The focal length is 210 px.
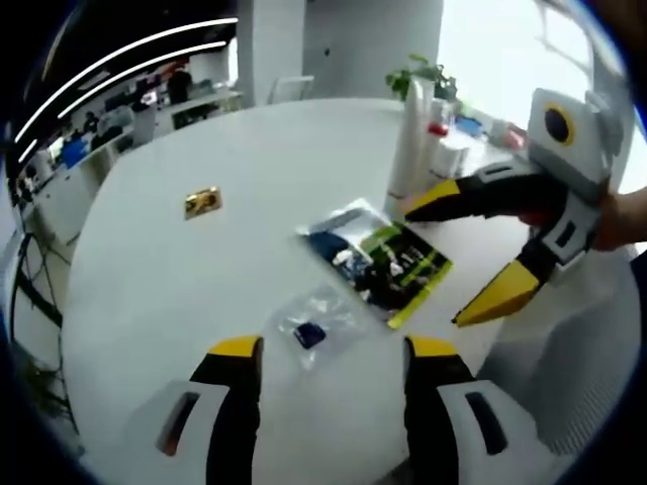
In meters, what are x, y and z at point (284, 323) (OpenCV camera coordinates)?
(-0.039, 0.074, 0.179)

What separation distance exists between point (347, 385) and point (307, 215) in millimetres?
211

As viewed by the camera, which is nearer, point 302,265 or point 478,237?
point 302,265

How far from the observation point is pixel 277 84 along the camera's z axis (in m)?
0.91

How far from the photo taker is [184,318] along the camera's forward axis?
169 millimetres

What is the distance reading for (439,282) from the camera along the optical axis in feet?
0.71

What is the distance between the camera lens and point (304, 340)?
0.556ft

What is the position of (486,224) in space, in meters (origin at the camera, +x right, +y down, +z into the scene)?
(0.275, -0.029, 0.299)

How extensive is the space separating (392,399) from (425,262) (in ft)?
0.51

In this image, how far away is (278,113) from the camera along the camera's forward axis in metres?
0.76

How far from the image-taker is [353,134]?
0.55 m

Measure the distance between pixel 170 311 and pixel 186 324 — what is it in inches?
1.14

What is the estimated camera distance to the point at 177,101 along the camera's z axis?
7.802ft

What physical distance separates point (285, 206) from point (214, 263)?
0.417 feet

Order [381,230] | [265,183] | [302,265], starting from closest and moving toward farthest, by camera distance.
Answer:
[302,265]
[381,230]
[265,183]

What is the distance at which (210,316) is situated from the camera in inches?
6.91

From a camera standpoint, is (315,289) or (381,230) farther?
(381,230)
